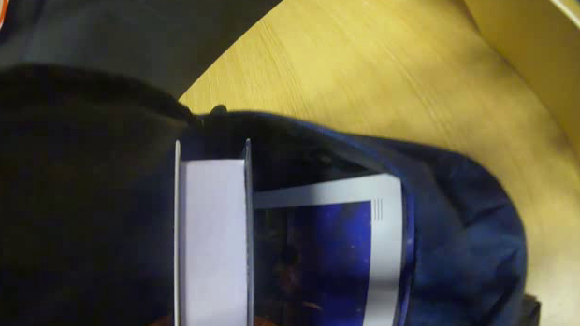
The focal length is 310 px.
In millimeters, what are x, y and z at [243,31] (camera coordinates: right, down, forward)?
(-55, -229, 418)

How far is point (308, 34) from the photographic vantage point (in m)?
0.353

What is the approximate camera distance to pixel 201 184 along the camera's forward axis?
0.436 ft

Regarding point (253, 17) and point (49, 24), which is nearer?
point (49, 24)

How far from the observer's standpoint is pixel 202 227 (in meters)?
0.124

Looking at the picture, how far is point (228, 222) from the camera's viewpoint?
5.13 inches

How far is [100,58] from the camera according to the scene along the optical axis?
0.330 meters

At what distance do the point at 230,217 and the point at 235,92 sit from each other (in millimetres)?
337

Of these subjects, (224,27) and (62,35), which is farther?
(224,27)

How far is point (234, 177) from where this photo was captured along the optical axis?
0.141m

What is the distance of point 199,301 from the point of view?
0.357ft

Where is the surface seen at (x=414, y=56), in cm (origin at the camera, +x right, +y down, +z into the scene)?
(12.9, -11.7, 26.0)

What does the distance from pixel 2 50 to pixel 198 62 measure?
307 mm

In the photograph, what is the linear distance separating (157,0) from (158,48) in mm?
80

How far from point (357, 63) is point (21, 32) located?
0.429 meters

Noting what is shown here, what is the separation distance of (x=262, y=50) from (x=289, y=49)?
2.02 inches

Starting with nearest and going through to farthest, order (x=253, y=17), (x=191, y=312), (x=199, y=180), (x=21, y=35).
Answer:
(x=191, y=312) → (x=199, y=180) → (x=21, y=35) → (x=253, y=17)

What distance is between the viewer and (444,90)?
237mm

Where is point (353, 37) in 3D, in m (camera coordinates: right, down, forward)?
(0.081, -0.158, 0.310)

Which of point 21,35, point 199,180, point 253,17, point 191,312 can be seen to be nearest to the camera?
point 191,312

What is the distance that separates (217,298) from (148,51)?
1.247 ft

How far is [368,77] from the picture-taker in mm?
293
